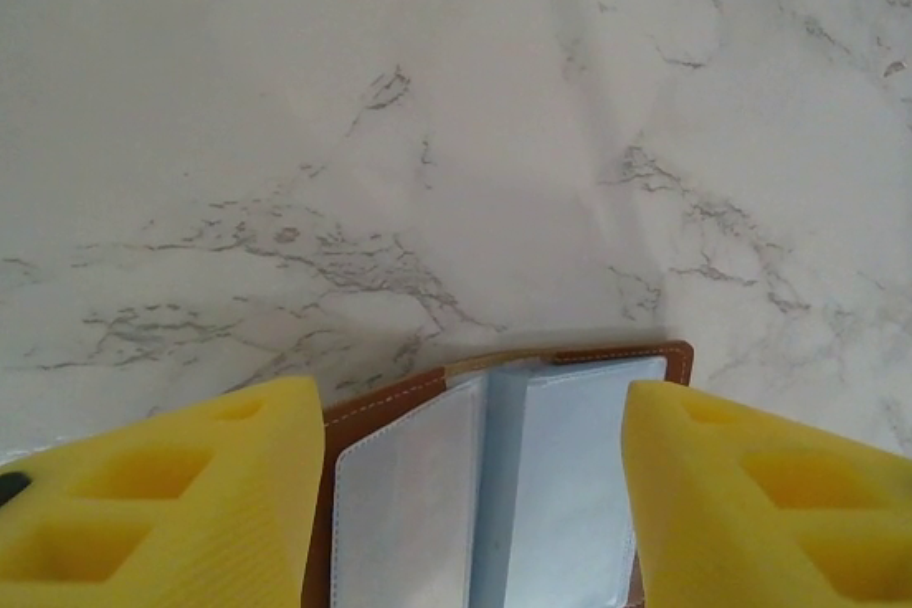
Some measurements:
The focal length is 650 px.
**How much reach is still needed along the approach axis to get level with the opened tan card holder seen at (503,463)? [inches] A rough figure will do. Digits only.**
2

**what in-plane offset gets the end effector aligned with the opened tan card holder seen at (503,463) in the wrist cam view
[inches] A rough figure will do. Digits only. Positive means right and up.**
0, -3

